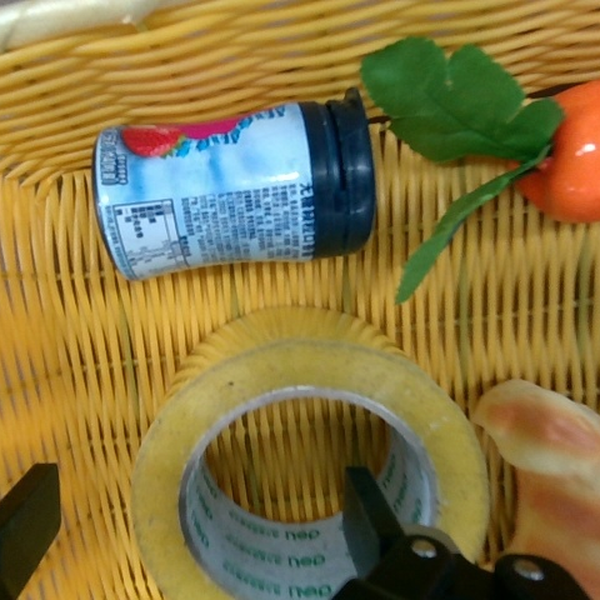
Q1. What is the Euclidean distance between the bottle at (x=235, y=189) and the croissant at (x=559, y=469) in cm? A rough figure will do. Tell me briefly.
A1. 15 centimetres

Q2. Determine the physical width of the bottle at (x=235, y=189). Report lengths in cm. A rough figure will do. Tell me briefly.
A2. About 4 centimetres.

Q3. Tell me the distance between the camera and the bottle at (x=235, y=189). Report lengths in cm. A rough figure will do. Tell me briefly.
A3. Looks like 13 centimetres.

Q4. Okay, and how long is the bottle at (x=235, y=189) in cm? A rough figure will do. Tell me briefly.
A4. About 8 centimetres, I think.

